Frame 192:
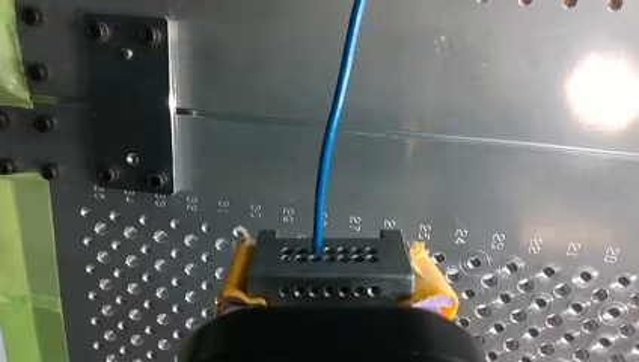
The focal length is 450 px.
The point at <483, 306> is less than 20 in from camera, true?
yes
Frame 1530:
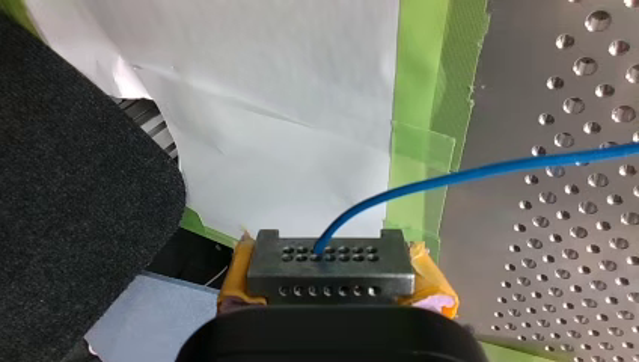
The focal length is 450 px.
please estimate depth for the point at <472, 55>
8.6 in
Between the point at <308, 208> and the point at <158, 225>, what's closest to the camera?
the point at <308, 208>
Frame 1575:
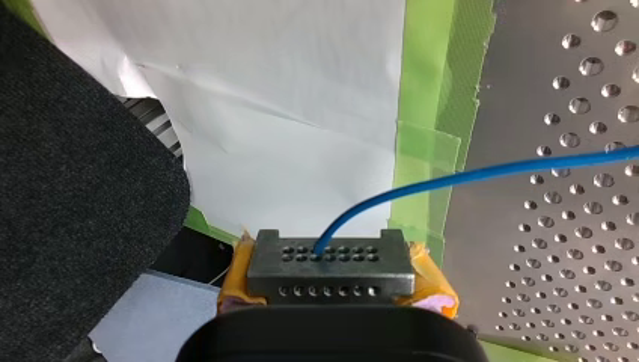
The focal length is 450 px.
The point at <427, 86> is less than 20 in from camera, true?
yes
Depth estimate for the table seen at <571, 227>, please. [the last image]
10.2 in
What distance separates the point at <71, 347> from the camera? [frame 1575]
16.7 in
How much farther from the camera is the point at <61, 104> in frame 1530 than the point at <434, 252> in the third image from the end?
6.5 in
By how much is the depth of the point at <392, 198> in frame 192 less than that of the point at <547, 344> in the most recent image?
3.5 in
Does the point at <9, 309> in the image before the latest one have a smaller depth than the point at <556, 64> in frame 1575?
no
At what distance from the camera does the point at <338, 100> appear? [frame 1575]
11.5 in
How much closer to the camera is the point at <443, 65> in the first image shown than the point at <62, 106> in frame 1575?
7.7 in
